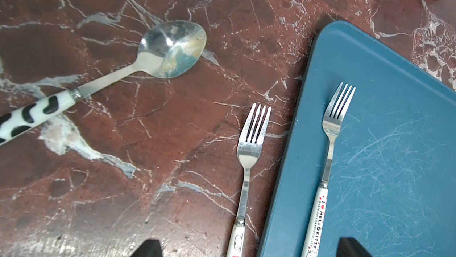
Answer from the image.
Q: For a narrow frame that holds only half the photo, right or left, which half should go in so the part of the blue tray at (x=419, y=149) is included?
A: right
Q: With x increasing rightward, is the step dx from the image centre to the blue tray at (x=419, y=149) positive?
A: yes
